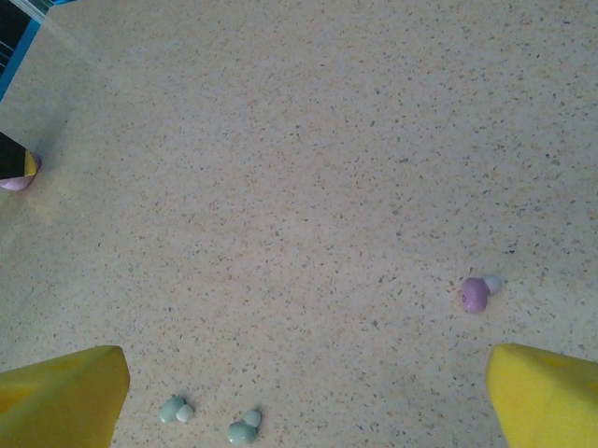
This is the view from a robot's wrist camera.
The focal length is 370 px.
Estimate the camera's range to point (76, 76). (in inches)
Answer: ~21.7 inches
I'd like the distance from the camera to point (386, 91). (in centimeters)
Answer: ~31.7 centimeters
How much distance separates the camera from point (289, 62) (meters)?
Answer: ~0.376 meters
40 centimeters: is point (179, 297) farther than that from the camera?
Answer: No
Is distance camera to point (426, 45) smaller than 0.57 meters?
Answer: Yes
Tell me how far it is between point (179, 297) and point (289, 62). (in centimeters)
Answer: ~25.8 centimeters
